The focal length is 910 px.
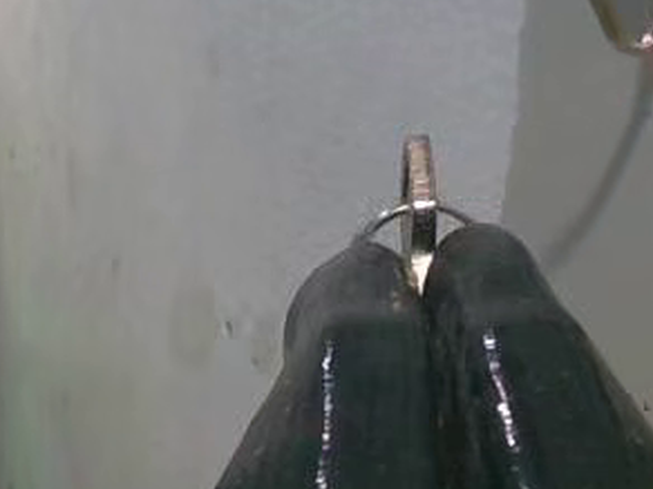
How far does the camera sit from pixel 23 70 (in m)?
1.01

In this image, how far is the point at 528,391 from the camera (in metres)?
0.07

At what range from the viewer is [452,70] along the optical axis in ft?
0.75

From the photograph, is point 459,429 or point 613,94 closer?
point 459,429

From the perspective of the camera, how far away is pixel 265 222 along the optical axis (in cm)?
35.8

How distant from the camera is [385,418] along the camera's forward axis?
6.6cm

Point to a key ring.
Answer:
[417,206]

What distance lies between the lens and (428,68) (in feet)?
0.79

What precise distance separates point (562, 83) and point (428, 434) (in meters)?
0.14

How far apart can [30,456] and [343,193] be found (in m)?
0.84

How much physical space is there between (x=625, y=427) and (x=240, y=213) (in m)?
0.32

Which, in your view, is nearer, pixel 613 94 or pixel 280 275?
pixel 613 94

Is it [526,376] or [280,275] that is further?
[280,275]

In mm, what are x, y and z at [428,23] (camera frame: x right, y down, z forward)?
(27, -59, 240)

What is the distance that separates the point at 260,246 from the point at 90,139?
0.38 metres

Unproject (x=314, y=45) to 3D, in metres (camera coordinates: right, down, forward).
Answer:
(-0.004, -0.068, 0.310)

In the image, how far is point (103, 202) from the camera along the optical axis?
2.136 feet

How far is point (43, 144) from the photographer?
906 millimetres
